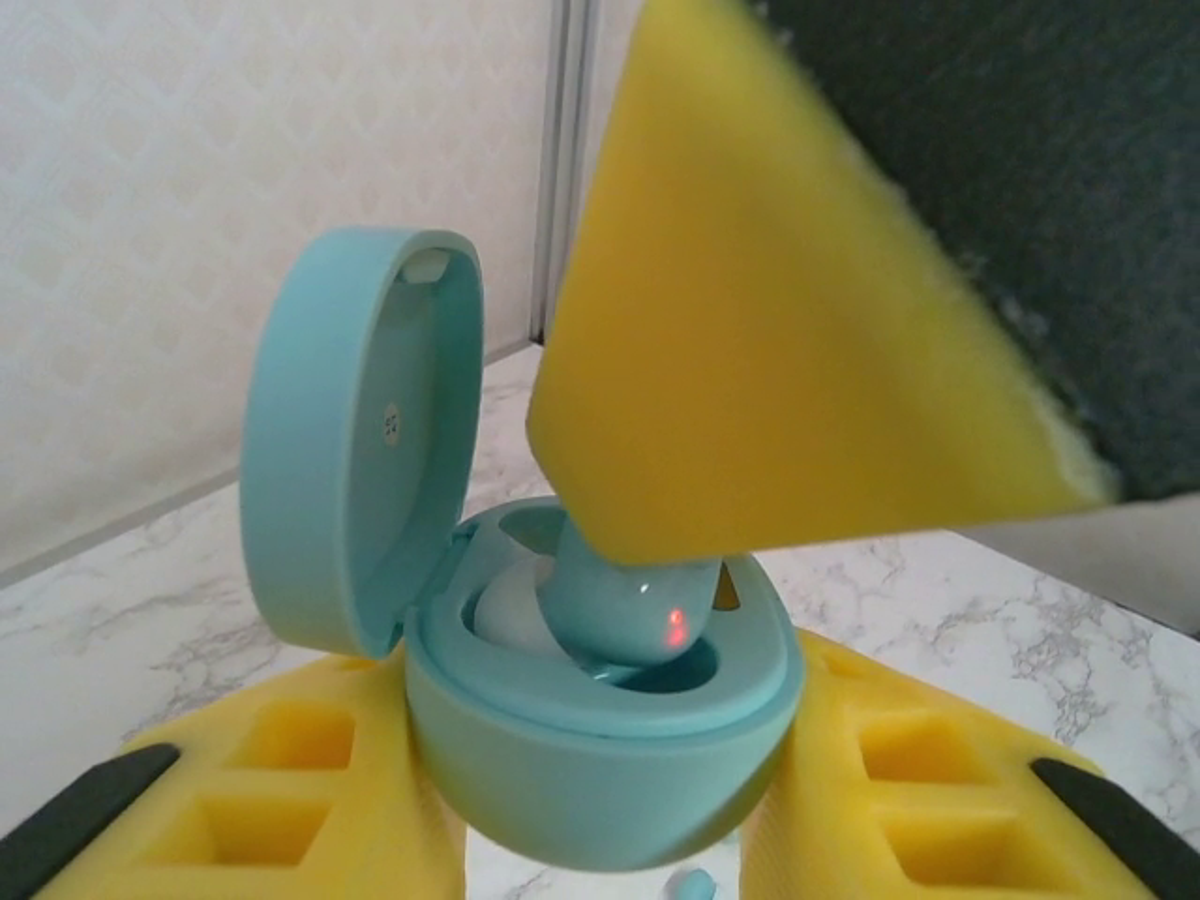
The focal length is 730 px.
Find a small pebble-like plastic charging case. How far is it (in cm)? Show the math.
Position in the image: (582, 769)
Edges: (269, 323), (726, 832)
Size in pixels = sqrt((726 - 269)**2 + (832 - 323)**2) = 684 px
Real size ~ 5.6 cm
Distance = focal length * real size / size in pixels = 730 * 5.6 / 684 = 6.0 cm
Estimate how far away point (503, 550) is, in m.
0.087
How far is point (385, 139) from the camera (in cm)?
61.8
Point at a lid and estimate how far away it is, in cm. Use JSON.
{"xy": [357, 317], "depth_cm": 5.2}
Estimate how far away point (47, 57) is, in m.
0.410
